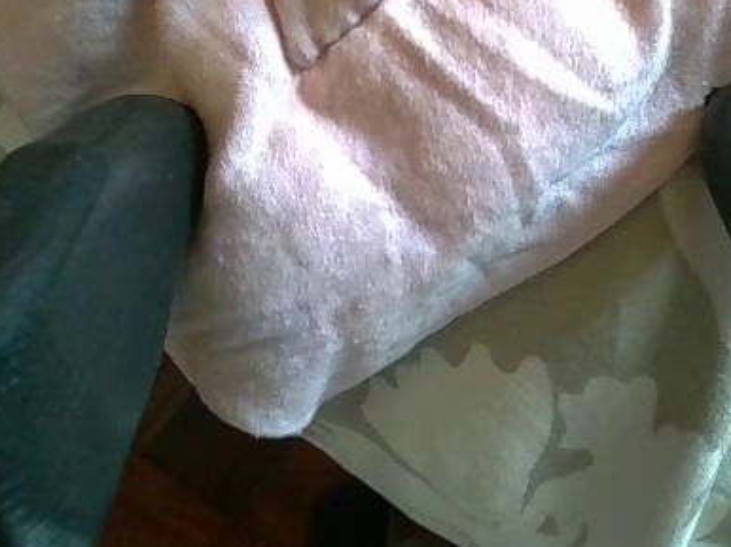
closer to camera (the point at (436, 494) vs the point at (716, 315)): the point at (716, 315)
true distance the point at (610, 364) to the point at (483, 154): 4 cm
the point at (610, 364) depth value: 11 cm
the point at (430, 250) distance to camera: 9 cm
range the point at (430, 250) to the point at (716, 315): 4 cm
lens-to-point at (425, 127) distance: 9 cm
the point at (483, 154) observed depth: 9 cm
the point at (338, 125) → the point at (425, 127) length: 1 cm
